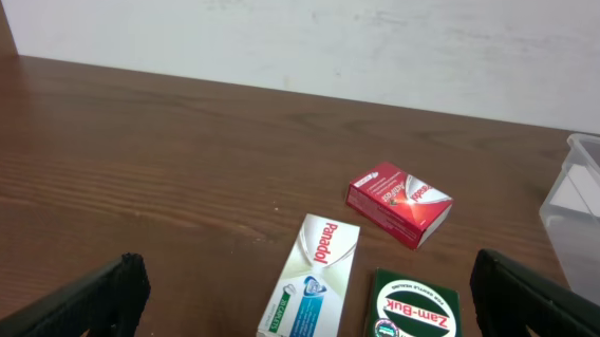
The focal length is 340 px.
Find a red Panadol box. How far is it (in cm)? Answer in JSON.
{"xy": [394, 199], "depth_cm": 34.3}
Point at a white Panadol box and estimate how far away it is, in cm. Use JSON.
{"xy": [302, 315], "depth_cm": 23.1}
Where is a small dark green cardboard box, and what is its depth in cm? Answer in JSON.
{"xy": [412, 305], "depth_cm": 24.9}
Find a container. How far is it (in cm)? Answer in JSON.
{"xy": [588, 216], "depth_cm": 29.9}
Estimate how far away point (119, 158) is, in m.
0.40
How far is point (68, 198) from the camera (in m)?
0.34
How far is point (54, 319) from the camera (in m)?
0.07
